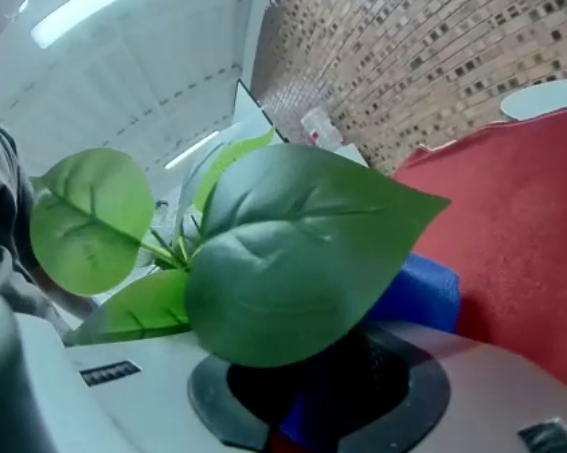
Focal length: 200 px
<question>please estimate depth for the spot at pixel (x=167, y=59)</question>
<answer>2.10 metres.</answer>
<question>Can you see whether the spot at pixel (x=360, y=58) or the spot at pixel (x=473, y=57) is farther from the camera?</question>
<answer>The spot at pixel (x=360, y=58).</answer>
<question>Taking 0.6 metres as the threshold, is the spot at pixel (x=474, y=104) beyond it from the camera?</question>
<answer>Yes.</answer>
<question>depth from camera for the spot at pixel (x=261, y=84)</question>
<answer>2.78 metres.</answer>
